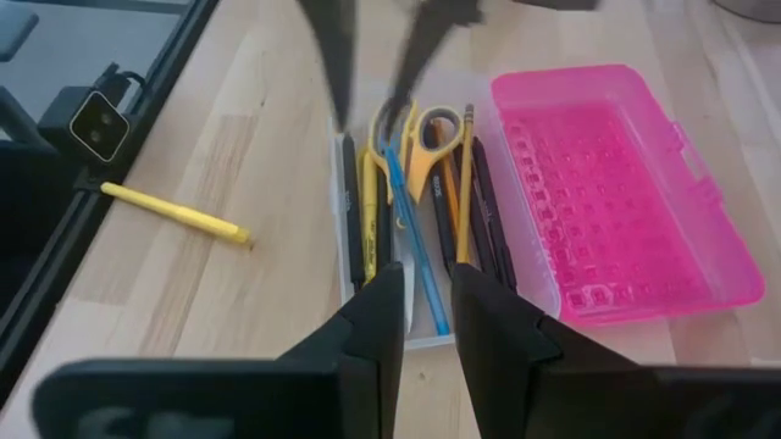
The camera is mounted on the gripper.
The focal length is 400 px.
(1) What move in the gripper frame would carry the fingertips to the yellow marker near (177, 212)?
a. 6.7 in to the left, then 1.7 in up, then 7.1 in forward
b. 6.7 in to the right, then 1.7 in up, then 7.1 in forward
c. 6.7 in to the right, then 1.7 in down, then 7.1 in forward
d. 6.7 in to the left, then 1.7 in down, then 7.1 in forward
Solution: d.
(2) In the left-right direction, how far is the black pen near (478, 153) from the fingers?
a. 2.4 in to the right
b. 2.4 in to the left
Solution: a.
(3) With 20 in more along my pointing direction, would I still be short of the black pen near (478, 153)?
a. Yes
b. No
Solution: b.
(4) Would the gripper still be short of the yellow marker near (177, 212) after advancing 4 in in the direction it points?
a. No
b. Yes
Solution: b.
